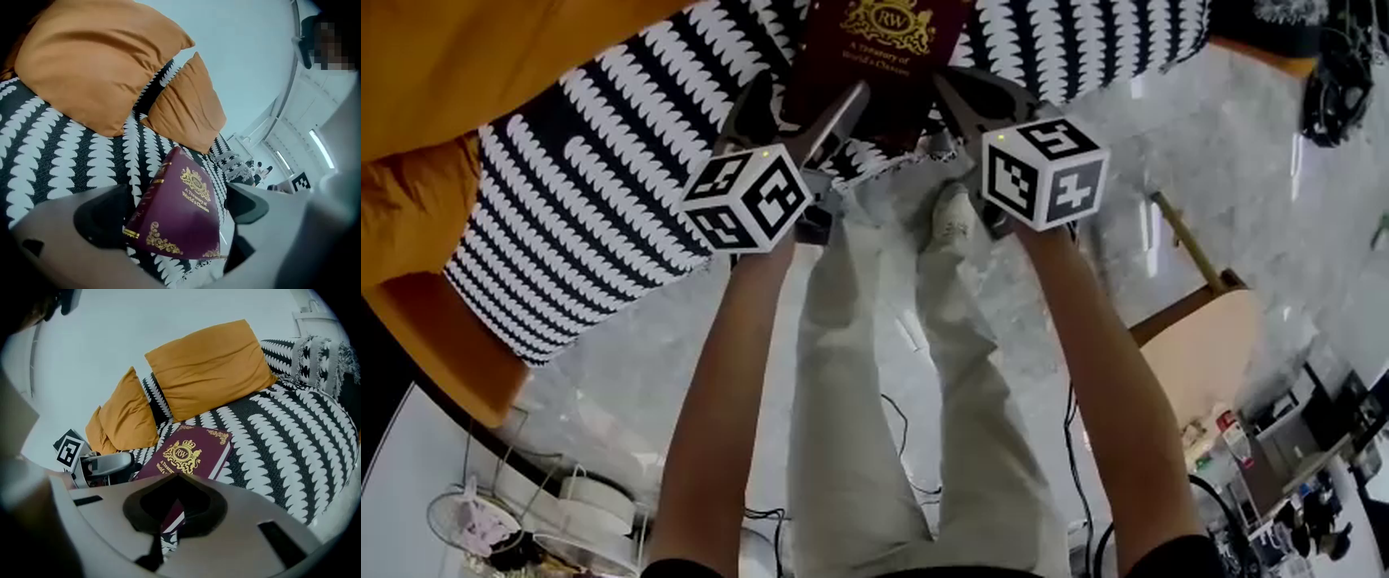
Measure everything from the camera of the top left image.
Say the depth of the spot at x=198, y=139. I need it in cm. 43.2 cm, roughly.
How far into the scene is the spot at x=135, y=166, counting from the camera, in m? About 0.152 m from the camera.
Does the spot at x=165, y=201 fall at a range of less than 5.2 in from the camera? yes
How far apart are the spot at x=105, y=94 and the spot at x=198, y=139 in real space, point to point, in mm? Somewhere around 400 mm.
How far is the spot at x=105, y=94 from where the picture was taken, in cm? The depth is 10.7 cm.
